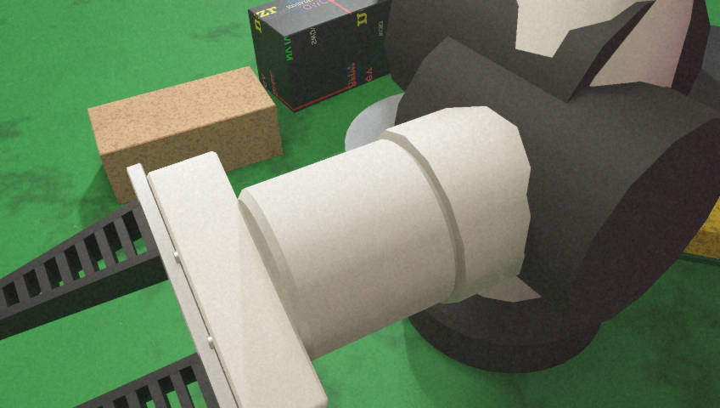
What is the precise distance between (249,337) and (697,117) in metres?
0.17

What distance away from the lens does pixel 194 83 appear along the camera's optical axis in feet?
1.73

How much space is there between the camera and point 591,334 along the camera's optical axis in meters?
0.38

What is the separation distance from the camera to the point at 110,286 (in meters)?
0.24

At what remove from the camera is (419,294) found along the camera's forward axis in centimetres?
23.8

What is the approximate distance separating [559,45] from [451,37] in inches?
2.02

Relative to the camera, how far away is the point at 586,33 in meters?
0.24

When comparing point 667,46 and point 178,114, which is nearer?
point 667,46

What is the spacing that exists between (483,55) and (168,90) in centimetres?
32.5

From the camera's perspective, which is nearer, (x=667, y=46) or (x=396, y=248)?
(x=396, y=248)

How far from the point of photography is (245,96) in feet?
1.67

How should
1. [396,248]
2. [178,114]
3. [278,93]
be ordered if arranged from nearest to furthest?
[396,248]
[178,114]
[278,93]

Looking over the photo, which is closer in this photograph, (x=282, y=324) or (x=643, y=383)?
(x=282, y=324)

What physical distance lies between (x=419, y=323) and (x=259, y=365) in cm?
18.2

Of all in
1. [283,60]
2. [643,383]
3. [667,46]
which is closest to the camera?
[667,46]

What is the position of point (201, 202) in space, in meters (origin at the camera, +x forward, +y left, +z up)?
(0.244, 0.059, 0.000)

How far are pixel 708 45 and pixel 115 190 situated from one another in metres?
0.54

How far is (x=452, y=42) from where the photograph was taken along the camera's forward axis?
0.28m

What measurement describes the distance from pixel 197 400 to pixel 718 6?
650mm

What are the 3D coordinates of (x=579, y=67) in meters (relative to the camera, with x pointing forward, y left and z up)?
(0.240, -0.080, 0.050)

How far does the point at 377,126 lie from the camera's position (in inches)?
21.17

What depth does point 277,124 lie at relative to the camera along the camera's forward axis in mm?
512

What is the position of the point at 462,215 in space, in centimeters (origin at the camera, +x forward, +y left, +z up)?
(23.2, -3.6, -0.4)
